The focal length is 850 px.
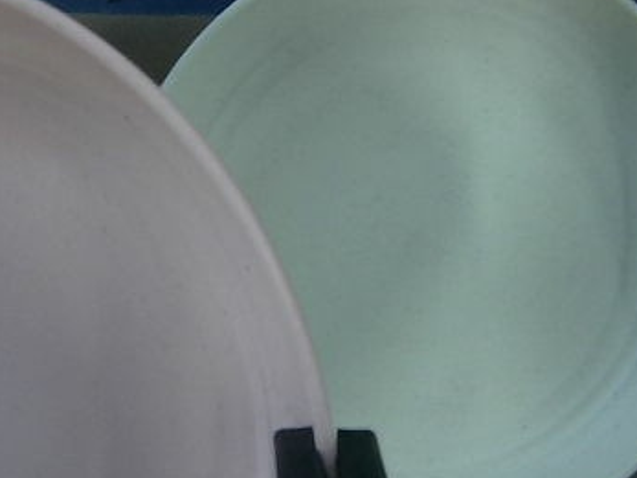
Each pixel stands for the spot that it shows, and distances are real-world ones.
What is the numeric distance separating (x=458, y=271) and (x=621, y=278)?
54mm

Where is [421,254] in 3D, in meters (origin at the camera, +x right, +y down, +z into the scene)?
(0.036, 0.005, 0.306)

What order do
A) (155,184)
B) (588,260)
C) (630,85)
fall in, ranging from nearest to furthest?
(155,184)
(630,85)
(588,260)

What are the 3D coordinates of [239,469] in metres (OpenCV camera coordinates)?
(-0.016, 0.047, 0.176)

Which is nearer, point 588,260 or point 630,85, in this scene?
point 630,85

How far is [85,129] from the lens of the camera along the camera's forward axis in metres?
0.17

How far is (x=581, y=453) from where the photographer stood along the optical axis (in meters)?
0.29

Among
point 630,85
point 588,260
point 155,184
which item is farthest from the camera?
point 588,260

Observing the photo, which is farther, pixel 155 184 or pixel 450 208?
pixel 450 208

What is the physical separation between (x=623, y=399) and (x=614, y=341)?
19 millimetres

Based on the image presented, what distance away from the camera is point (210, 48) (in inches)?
10.90

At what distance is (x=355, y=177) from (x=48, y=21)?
6.35 inches

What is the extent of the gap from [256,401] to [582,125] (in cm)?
17.1

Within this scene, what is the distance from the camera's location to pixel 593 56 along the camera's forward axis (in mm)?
277

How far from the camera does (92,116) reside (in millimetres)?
163

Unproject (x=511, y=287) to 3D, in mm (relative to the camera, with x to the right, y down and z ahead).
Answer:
(68, 17, 307)

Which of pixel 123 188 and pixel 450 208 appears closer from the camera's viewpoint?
pixel 123 188

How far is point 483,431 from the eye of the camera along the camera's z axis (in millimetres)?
304

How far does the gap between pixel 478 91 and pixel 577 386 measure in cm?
10.6

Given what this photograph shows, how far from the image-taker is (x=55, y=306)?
7.11 inches

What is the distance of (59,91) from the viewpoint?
0.16m

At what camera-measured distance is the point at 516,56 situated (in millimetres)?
288

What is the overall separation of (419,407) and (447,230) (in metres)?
0.06
